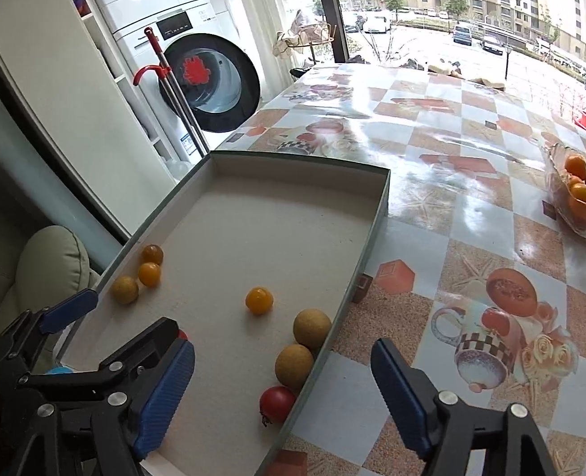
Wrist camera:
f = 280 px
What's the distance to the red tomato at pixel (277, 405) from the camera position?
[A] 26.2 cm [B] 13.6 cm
[B] 13.6 cm
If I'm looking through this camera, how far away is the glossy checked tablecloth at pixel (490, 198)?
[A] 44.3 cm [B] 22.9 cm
[B] 22.9 cm
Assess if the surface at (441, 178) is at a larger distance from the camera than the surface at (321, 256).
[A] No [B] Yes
[B] Yes
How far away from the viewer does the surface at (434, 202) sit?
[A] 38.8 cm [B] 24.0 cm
[B] 24.0 cm
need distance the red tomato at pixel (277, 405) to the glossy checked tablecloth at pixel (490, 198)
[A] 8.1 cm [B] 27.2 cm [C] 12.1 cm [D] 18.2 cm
[B] 27.2 cm
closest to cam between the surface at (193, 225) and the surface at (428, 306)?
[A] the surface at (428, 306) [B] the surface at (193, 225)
[A] the surface at (428, 306)
